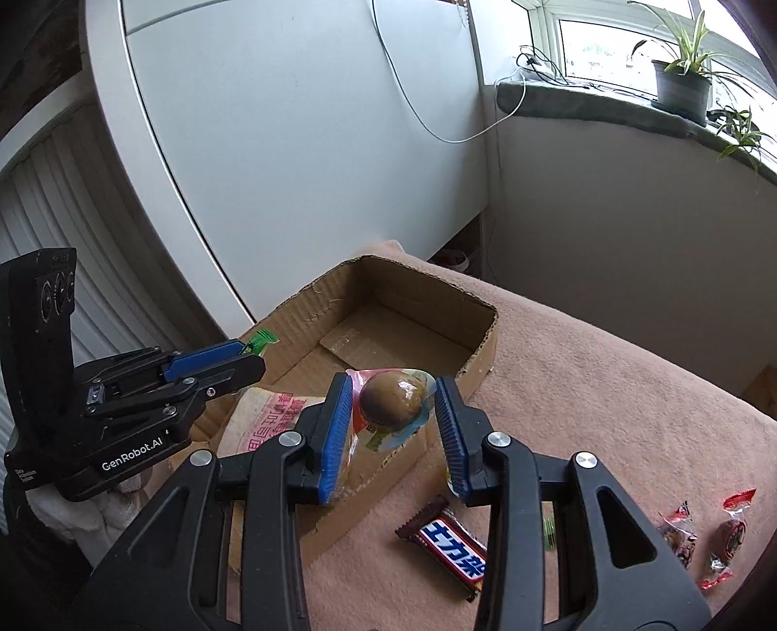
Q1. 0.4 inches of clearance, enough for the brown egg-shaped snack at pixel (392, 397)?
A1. No.

